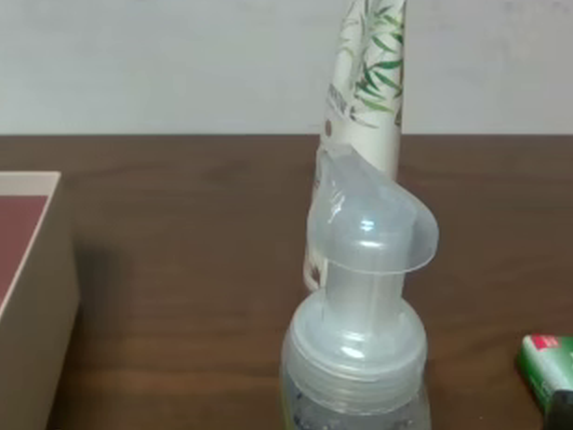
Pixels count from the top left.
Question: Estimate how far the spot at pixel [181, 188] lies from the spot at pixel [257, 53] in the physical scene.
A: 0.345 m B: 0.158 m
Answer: B

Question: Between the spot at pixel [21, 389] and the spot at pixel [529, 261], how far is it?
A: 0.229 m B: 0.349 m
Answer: B

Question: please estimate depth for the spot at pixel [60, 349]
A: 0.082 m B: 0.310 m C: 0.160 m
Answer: B

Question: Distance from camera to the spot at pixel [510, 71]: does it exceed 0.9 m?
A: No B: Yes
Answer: A

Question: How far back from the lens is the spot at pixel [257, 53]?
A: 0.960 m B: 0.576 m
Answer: B

